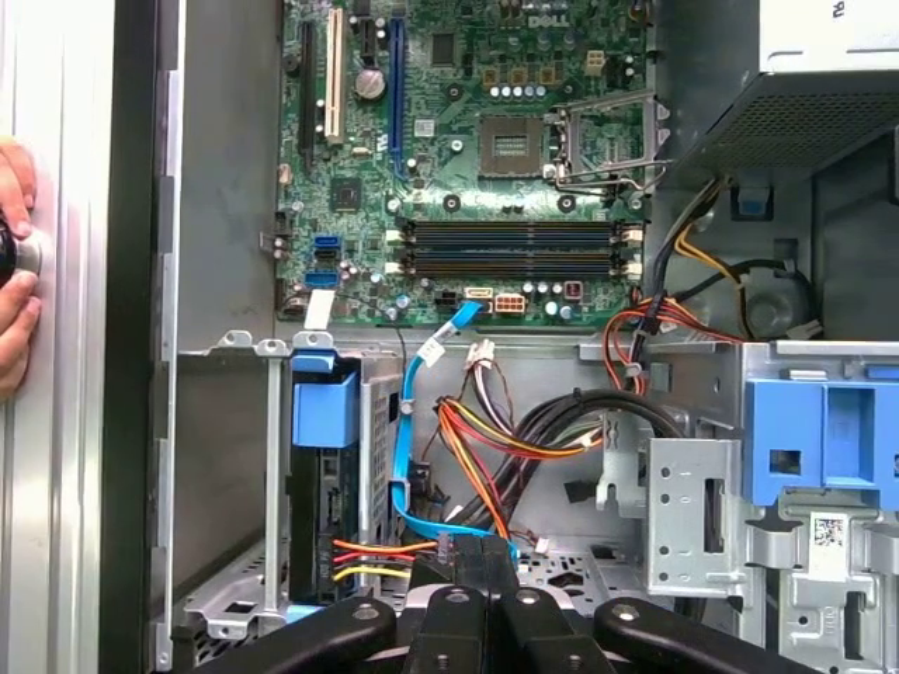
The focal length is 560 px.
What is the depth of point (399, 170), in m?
0.368
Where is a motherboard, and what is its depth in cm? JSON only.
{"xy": [467, 150], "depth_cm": 36.7}
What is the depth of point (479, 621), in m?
0.104
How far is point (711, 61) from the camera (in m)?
0.266
